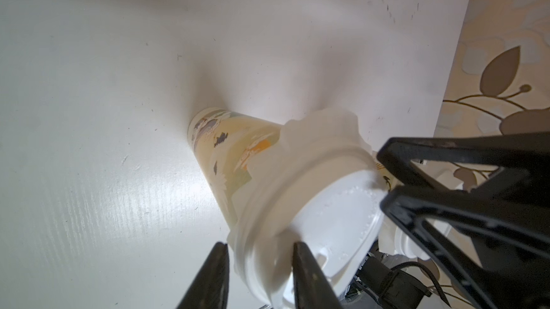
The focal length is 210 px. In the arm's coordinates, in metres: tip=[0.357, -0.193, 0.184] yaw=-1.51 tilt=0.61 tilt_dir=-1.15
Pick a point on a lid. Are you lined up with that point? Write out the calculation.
Lid: pixel (317, 192)
Spot straight below the gripper: (261, 253)
Gap right in the picture ≈ 0.024 m
Gap up in the picture ≈ 0.027 m
Picture right, in the arm's axes = (cos(yaw), sin(yaw)) = (cos(-1.51), sin(-1.51)) = (0.061, -0.998)
Picture up, in the arm's axes = (-sin(yaw), cos(yaw)) = (0.998, 0.061)
Move = gap right × picture right + gap up × picture up = 0.024 × (0.061, -0.998) + 0.027 × (0.998, 0.061) = (0.028, -0.022) m
Goal = tip + move = (0.357, -0.193) + (0.028, -0.022) = (0.385, -0.215) m
Length of the move = √(0.028² + (-0.022)²) = 0.036 m
Lined up (within 0.02 m)? 0.036 ≥ 0.02, so no
